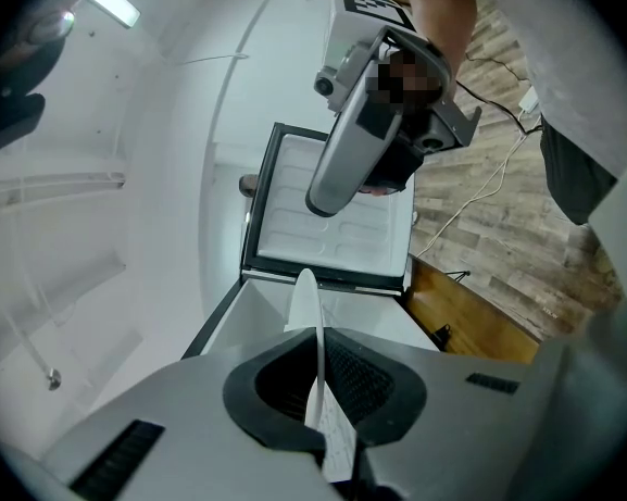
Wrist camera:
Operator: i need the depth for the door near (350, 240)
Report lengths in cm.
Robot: 50.2 centimeters
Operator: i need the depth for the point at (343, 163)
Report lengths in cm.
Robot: 8.8 centimeters
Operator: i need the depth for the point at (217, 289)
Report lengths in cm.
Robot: 303.8 centimeters
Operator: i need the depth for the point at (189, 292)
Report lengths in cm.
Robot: 227.6 centimeters
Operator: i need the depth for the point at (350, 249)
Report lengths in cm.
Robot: 50.0 centimeters
